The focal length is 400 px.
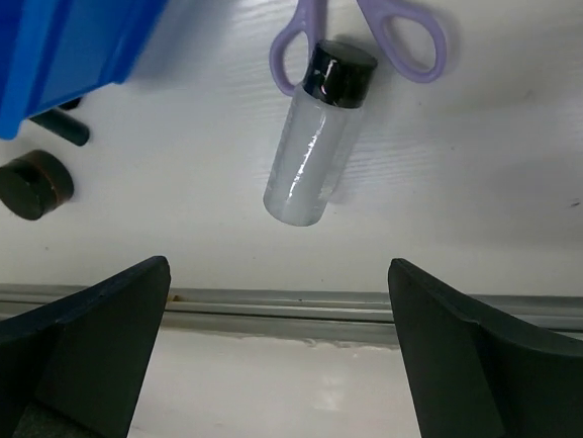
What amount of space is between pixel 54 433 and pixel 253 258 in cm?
20.8

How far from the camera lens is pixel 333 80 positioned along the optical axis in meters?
0.169

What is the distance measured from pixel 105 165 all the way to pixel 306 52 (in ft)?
0.568

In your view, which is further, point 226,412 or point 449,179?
point 226,412

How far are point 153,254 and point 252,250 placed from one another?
93 millimetres

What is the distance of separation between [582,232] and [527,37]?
0.336 ft

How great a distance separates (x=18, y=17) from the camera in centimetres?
20.6

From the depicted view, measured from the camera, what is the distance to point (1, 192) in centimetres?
28.9

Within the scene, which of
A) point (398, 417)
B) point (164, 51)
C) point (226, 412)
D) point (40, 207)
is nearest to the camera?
point (164, 51)

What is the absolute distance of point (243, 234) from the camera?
0.909ft

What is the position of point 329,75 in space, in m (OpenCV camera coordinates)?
(0.016, -0.061, 0.169)

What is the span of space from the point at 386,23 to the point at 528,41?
0.060m

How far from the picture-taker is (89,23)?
0.170 m

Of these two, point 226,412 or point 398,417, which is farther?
point 226,412

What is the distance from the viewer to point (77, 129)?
268mm

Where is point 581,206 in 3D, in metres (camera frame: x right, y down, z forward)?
(0.142, -0.006, 0.192)

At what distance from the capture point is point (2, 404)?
0.066 metres

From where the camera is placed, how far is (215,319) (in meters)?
0.338

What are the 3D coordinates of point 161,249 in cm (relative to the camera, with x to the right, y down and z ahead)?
(-10.4, 2.4, 31.5)

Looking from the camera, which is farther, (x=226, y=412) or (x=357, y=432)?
(x=226, y=412)

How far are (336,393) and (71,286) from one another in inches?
10.87

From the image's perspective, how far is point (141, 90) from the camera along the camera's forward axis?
0.788 ft

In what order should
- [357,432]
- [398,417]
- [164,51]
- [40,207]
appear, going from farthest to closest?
[357,432] → [398,417] → [40,207] → [164,51]
